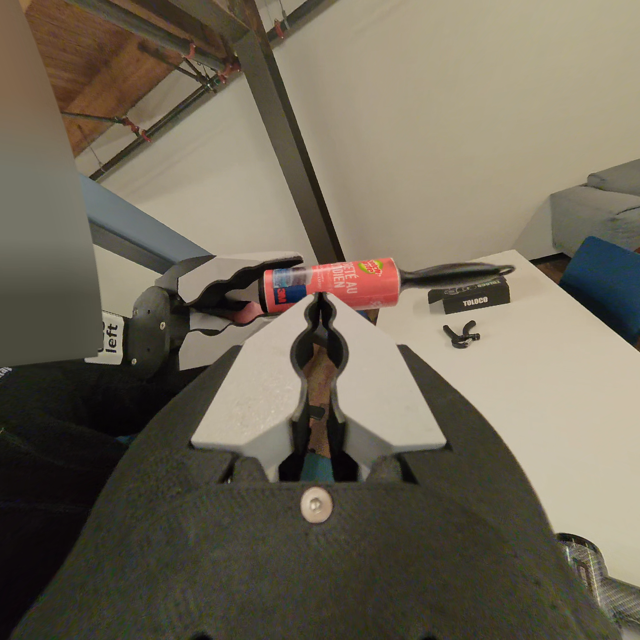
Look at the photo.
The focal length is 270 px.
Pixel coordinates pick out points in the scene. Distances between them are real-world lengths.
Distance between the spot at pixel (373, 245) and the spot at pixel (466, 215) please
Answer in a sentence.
The straight-line distance between the spot at pixel (373, 245) and the spot at pixel (466, 215) is 0.96m.
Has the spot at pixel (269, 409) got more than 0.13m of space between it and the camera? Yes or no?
no
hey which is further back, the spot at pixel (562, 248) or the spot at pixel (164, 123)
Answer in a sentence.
Of the spot at pixel (562, 248) and the spot at pixel (164, 123), the more distant from the viewpoint is the spot at pixel (164, 123).
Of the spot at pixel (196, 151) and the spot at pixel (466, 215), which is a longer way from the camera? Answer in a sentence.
Between the spot at pixel (466, 215) and the spot at pixel (196, 151), the one that lies farther from the camera is the spot at pixel (196, 151).
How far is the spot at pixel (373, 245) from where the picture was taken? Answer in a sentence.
The camera's distance to the spot at pixel (373, 245) comes out to 3.08m.
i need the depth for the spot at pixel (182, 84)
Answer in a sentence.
The depth of the spot at pixel (182, 84) is 2.90m.
